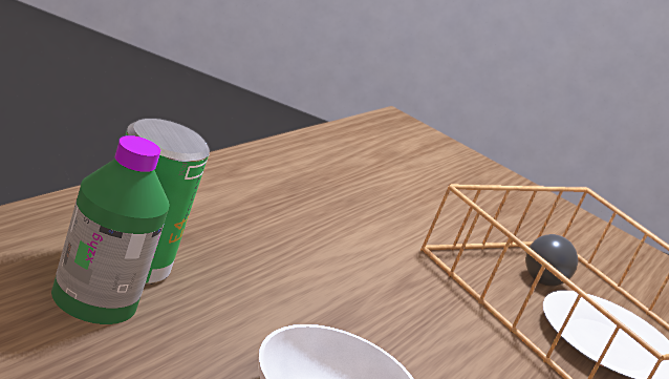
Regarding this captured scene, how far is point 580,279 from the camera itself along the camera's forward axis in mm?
1132

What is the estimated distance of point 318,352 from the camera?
2.530ft

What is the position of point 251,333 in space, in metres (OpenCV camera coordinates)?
(-0.067, 0.116, 0.796)

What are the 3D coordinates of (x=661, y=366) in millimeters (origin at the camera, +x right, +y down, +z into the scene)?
(326, 177, 978)

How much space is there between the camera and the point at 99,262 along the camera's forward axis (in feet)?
2.34

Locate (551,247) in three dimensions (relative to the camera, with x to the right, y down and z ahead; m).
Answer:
(0.232, 0.062, 1.054)

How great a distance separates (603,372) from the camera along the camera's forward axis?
0.95m

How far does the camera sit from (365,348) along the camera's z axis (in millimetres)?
775

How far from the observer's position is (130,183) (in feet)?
2.31

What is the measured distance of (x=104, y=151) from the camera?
2859 millimetres

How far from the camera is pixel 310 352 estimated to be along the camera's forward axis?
2.521ft

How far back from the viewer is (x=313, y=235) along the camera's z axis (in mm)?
993
